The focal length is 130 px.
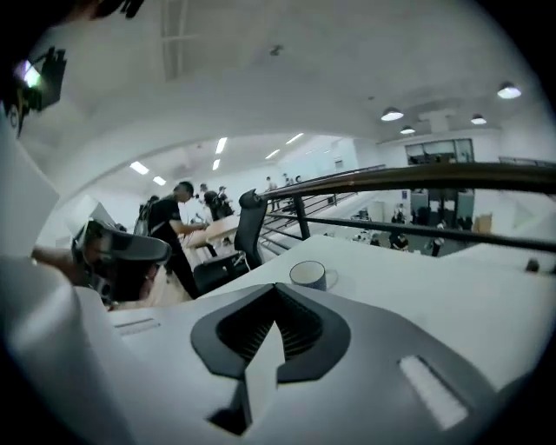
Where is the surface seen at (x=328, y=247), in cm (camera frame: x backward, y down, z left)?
(-50.0, 10.7, -20.5)

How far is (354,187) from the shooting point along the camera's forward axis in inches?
19.94

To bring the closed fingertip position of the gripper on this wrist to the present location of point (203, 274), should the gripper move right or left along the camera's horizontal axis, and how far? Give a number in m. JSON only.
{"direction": "left", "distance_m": 0.618}

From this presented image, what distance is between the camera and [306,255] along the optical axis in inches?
19.32

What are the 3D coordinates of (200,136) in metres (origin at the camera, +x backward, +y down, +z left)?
(-1.737, -1.361, 1.256)

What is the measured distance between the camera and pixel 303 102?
7.601 ft

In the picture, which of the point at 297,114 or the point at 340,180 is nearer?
the point at 340,180

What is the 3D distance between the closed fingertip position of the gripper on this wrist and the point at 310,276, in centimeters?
18.0

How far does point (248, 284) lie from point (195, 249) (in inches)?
43.70

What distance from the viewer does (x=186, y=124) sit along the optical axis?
1.548 m

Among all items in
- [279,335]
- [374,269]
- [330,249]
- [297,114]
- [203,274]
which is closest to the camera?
[279,335]

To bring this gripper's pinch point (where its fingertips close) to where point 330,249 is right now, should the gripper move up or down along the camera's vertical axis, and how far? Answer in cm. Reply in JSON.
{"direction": "down", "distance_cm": 6.0}

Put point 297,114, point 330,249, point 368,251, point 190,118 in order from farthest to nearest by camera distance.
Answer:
point 297,114 > point 190,118 > point 330,249 > point 368,251

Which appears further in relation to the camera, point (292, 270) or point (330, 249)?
point (330, 249)

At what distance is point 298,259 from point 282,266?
2.57 inches

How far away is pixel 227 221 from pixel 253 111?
204.3 cm

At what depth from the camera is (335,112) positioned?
2.793 metres

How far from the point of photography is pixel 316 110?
255.5cm

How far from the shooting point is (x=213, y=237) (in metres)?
1.266

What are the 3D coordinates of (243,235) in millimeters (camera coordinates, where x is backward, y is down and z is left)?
(-1244, 149, 329)

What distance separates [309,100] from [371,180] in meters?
3.257

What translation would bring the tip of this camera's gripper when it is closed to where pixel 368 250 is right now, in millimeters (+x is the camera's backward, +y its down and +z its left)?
(-288, 51, -322)

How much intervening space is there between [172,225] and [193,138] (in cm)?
149.2

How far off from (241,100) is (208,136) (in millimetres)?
902

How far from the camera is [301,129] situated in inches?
103.02

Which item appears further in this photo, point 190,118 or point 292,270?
point 190,118

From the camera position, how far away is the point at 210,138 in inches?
71.95
